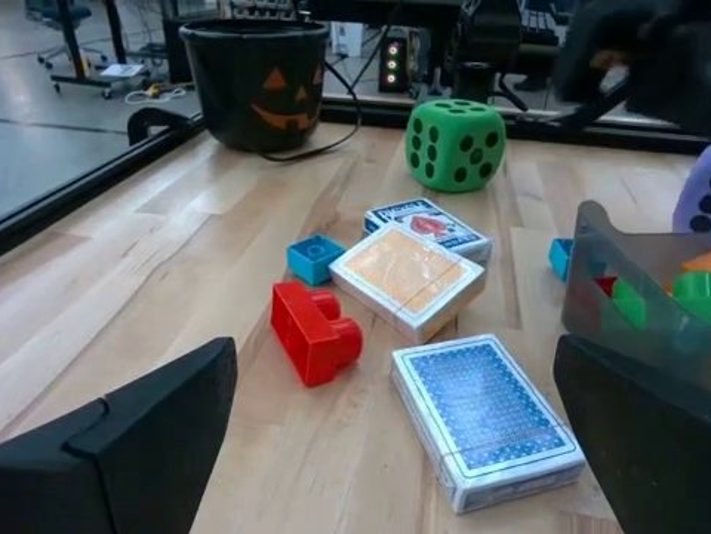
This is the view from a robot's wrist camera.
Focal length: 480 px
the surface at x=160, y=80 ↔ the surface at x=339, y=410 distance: 425.0 centimetres.
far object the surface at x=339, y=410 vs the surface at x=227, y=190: The surface at x=227, y=190.
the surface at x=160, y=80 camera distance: 388.3 centimetres.
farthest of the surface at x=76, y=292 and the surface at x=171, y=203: The surface at x=171, y=203.
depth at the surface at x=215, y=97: 56.6 centimetres.
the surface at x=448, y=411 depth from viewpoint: 24.3 centimetres.
